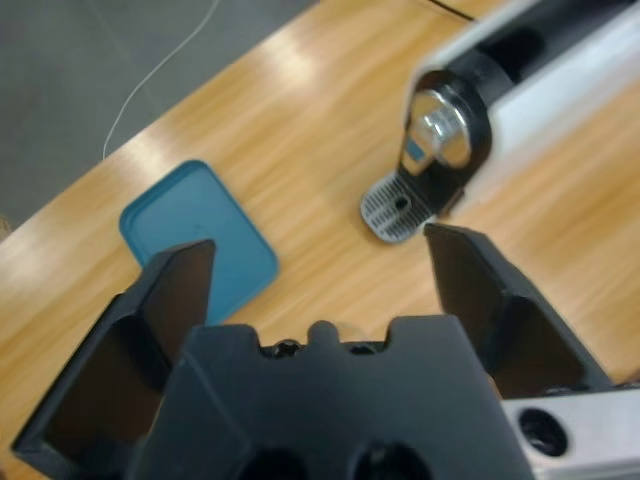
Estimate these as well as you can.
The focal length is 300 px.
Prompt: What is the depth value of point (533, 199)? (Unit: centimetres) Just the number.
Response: 38.2

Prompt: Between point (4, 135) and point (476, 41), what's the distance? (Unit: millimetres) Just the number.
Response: 2272

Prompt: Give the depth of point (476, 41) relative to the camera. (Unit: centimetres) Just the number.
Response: 21.7

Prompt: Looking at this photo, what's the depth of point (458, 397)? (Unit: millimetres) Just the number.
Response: 45

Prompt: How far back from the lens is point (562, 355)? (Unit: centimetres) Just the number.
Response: 6.4

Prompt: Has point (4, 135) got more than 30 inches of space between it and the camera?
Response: Yes.

